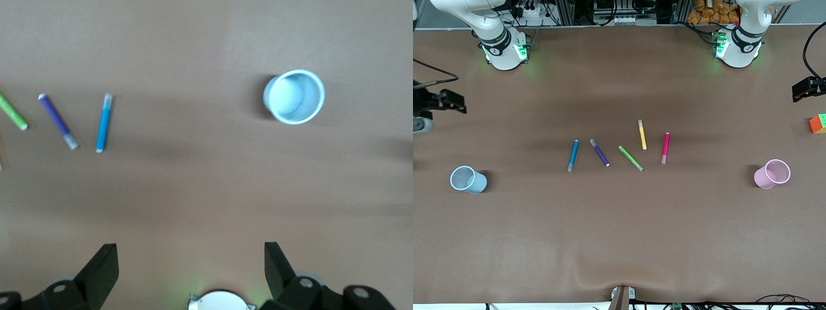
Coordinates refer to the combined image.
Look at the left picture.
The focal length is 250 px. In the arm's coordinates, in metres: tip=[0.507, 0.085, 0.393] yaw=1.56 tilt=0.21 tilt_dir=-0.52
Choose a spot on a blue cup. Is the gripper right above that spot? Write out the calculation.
Blue cup: pixel (294, 95)
Going straight down, the gripper lands at: (220, 128)
Error right in the picture ≈ 0.150 m
Error up in the picture ≈ 0.070 m
Picture right, in the arm's axes = (cos(yaw), sin(yaw)) = (cos(1.56), sin(1.56)) = (0.011, 1.000)
Picture up, in the arm's axes = (-sin(yaw), cos(yaw)) = (-1.000, 0.011)
Move = error right · picture right + error up · picture up = 0.150 · (0.011, 1.000) + 0.070 · (-1.000, 0.011) = (-0.068, 0.151) m
Target = tip + move = (0.507, 0.085) + (-0.068, 0.151) = (0.439, 0.236) m
Distance to move = √((-0.068)² + 0.151²) = 0.166 m
Lined up (within 0.02 m)? 0.166 ≥ 0.02, so no
